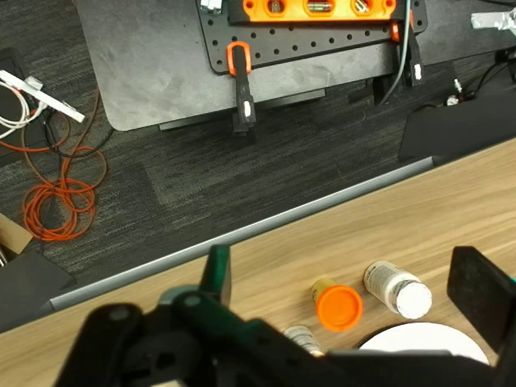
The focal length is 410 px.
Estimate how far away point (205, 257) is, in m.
0.48
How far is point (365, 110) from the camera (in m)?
1.60
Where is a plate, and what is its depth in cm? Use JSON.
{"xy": [425, 337], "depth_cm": 50.2}
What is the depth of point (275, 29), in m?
0.54
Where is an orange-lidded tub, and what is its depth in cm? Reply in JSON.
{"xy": [339, 308], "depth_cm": 45.1}
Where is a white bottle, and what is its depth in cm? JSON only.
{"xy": [396, 291], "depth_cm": 43.4}
